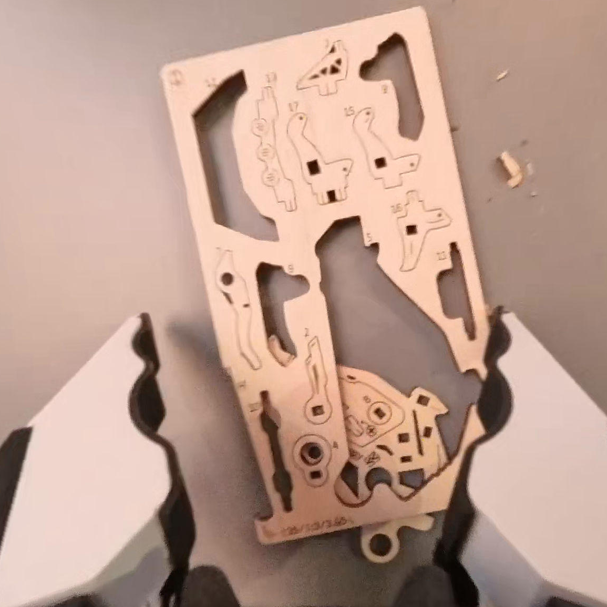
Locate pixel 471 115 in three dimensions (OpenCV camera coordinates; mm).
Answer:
(58, -62, 151)

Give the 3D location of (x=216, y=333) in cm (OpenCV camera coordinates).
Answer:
(-3.0, 1.3, 15.1)

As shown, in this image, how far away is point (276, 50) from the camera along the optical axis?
0.518ft

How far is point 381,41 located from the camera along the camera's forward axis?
15.5 cm

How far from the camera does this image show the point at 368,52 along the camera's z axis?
154 mm

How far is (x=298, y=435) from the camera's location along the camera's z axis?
0.14 meters

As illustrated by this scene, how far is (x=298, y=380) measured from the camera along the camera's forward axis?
147 mm

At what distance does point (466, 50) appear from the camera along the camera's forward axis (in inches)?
6.00

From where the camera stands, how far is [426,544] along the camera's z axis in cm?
14.0

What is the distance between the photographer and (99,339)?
160 mm

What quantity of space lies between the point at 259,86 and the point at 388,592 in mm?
185

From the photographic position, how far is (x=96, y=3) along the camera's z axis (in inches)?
6.66

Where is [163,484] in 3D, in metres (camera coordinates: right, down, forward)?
(-0.024, 0.032, 0.071)
